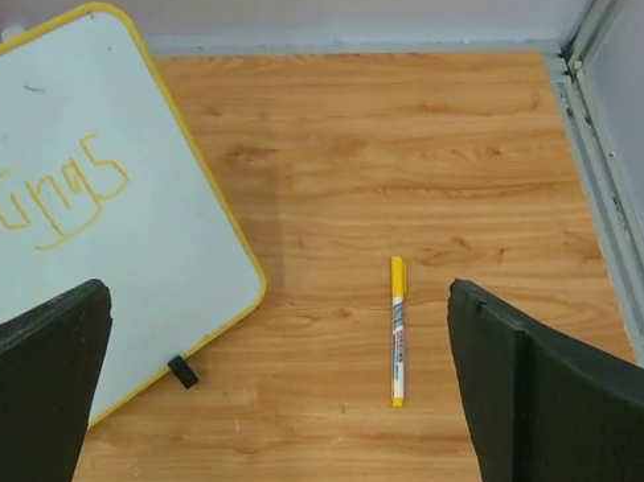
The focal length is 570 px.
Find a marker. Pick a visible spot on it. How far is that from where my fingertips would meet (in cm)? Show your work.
Where the fingertips would meet: pixel (278, 294), depth ≈ 14.9 cm
Marker: pixel (397, 329), depth ≈ 51.5 cm
Forward = object depth - fingertip depth = 51.5 - 14.9 = 36.6 cm
Right of the fingertips ≈ 9.3 cm
Down from the fingertips ≈ 8.0 cm
Total distance = √(forward² + right² + down²) = √(36.6² + 9.3² + 8.0²) = 38.6 cm
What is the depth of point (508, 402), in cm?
10.7
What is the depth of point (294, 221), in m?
0.580
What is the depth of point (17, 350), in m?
0.101
